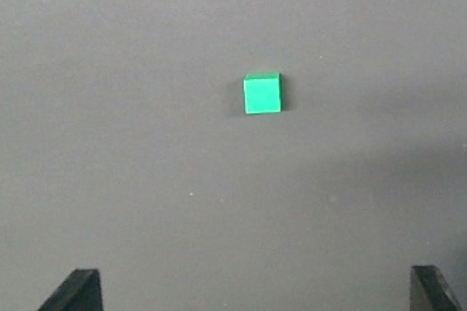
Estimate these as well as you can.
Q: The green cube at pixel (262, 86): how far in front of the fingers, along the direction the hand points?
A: 37.8 centimeters
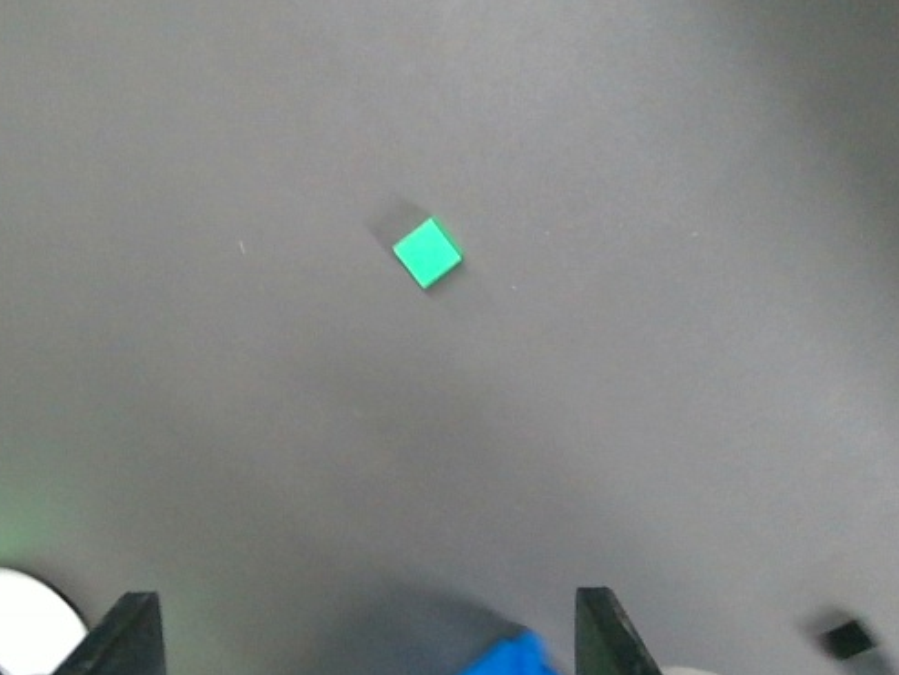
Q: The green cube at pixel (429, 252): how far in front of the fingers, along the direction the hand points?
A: 35.4 centimeters
